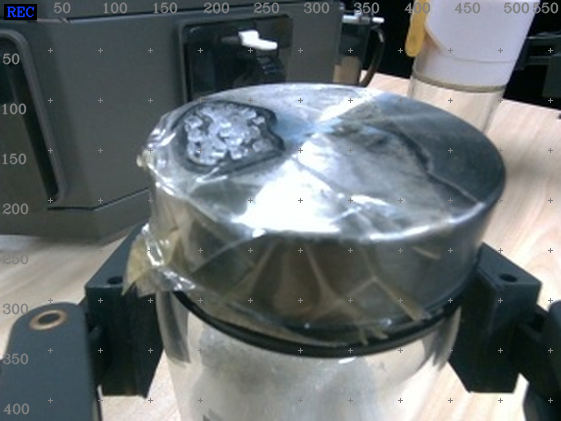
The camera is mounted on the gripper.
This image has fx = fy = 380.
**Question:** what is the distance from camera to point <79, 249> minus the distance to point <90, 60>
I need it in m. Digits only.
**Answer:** 0.051

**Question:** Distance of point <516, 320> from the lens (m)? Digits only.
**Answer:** 0.074

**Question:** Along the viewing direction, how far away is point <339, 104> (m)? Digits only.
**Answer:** 0.083

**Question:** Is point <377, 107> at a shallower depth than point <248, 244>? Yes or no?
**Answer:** no

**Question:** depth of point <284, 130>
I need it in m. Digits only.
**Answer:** 0.072

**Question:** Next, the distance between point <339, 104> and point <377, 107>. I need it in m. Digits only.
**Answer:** 0.008

